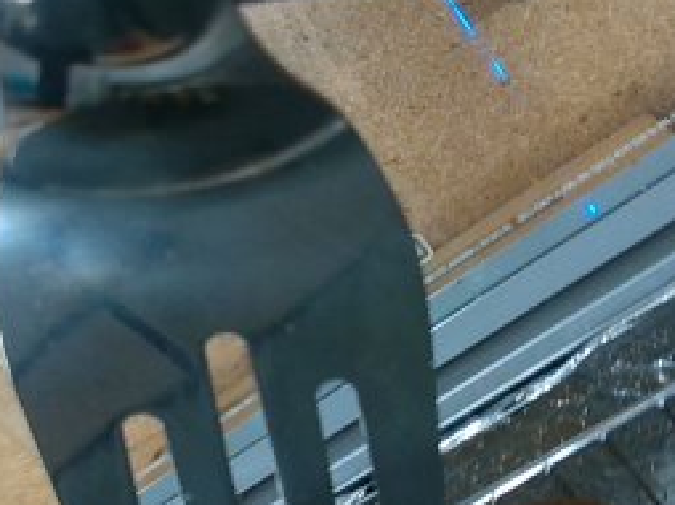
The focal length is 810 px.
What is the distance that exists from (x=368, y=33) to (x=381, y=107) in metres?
0.03

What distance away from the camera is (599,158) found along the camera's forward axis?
316mm

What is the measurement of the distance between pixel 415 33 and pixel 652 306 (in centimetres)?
12.9

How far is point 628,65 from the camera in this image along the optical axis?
0.31 metres

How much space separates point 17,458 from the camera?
1.283 feet

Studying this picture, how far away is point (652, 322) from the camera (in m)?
0.26

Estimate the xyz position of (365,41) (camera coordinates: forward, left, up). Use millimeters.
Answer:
(304, -10, 79)

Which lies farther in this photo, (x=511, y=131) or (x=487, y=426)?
(x=511, y=131)

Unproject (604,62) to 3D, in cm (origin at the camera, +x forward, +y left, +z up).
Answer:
(30.9, -10.0, 7.1)

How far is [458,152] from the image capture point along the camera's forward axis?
1.065 feet

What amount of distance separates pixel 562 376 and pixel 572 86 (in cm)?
11.6

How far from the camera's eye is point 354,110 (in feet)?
1.04

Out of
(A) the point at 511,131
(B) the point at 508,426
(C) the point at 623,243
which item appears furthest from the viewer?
(A) the point at 511,131

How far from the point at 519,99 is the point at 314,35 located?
0.270 ft

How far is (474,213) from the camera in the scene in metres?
0.34

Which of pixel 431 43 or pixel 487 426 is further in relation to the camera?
pixel 431 43

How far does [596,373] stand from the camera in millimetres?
289

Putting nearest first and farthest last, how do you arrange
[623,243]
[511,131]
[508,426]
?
[623,243] < [508,426] < [511,131]

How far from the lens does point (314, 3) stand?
0.30 meters

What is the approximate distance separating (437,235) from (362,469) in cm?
10.3

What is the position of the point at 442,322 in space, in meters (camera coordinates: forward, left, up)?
(0.280, -0.036, -0.024)

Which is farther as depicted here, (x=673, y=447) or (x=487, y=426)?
(x=673, y=447)

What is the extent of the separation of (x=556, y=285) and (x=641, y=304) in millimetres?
27
